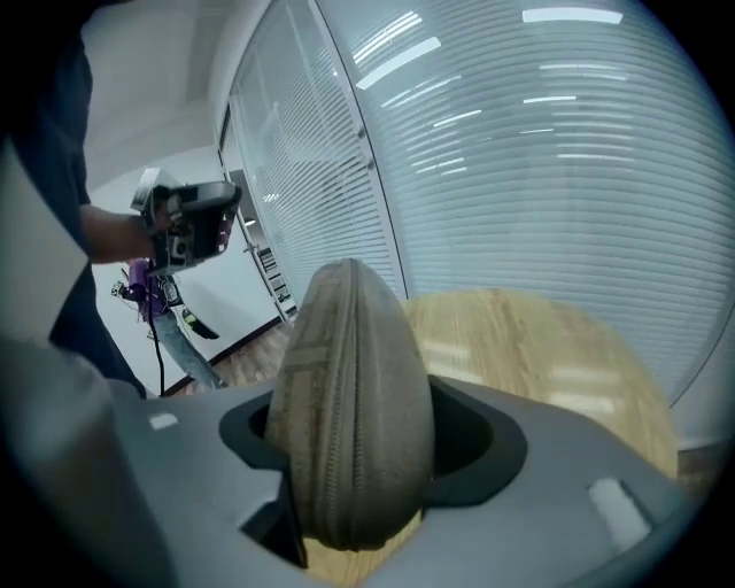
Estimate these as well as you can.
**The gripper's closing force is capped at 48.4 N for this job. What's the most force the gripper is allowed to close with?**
48.4 N

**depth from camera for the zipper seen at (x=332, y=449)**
Approx. 5.0 centimetres.

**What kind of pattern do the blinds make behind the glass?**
They make a pattern of thin horizontal stripes.

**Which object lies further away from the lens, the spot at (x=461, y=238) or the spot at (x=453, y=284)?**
The spot at (x=453, y=284).

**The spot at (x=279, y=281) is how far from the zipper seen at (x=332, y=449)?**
Approx. 275.8 centimetres.

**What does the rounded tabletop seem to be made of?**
It seems to be made of light-coloured wood or a wood-look laminate.

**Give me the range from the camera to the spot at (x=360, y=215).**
Approx. 58.8 centimetres.

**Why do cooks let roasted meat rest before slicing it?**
Resting helps the meat hold on to its juices when it is cut.

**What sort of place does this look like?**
An indoor office or lab

